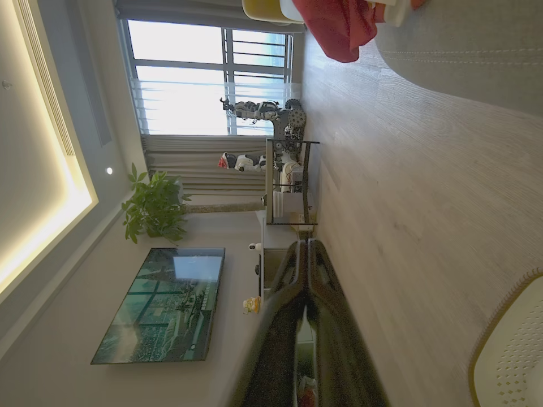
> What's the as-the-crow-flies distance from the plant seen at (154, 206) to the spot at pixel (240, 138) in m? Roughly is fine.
1.4 metres
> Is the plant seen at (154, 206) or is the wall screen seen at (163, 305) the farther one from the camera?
the plant
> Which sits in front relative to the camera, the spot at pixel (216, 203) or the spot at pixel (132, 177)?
the spot at pixel (216, 203)
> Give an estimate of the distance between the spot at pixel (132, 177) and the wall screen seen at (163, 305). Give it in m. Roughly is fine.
2.3 metres
